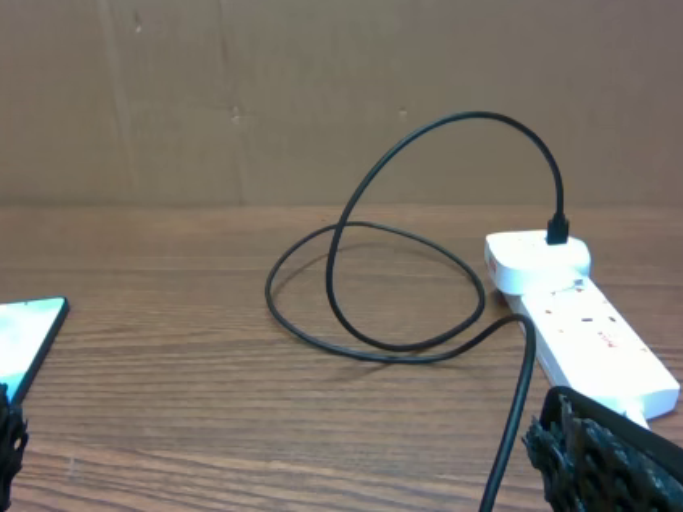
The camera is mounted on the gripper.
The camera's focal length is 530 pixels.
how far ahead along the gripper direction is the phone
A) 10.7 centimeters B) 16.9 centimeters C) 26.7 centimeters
C
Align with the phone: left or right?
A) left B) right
A
